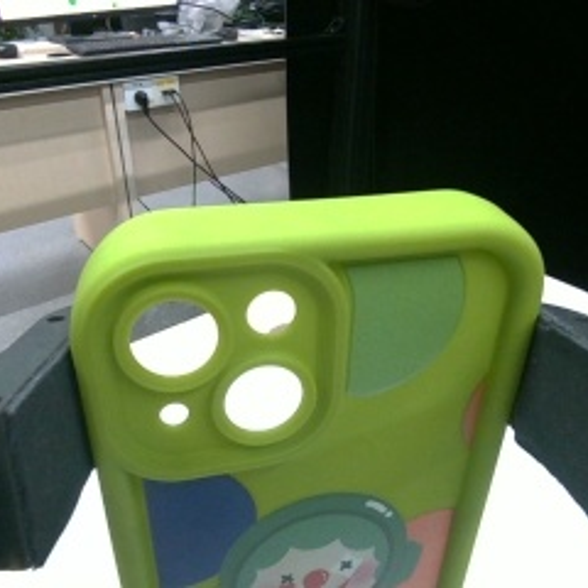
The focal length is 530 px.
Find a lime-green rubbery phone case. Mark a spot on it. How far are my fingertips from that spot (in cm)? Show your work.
Where the fingertips would meet: pixel (313, 330), depth ≈ 11.4 cm
Lime-green rubbery phone case: pixel (297, 422), depth ≈ 8.9 cm
Forward = object depth - fingertip depth = 8.9 - 11.4 = -2.5 cm
Right of the fingertips ≈ -0.5 cm
Down from the fingertips ≈ 1.4 cm
Straight-line distance = sqrt(forward^2 + right^2 + down^2) = sqrt((-2.5)^2 + (-0.5)^2 + 1.4^2) = 2.9 cm
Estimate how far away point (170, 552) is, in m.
0.097
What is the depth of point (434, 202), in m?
0.087
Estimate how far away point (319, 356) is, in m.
0.085
